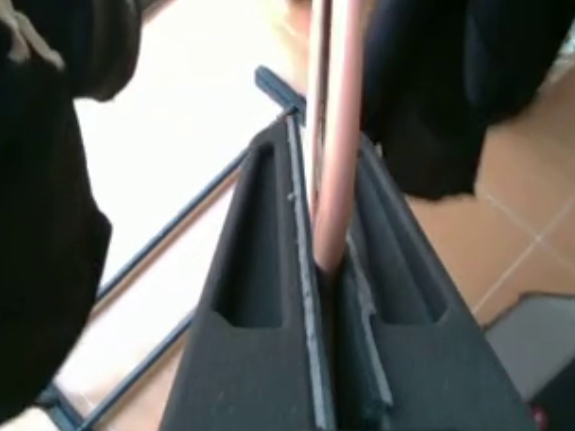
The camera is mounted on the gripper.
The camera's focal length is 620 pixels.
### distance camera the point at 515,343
3.1 feet

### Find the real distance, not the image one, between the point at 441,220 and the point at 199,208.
1.7 feet

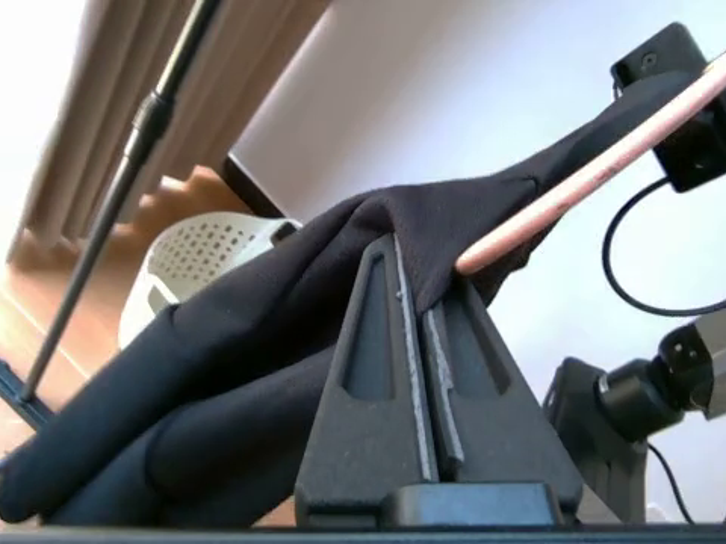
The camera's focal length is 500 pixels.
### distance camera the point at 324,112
5.3 feet

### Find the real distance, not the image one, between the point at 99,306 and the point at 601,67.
4.7 feet

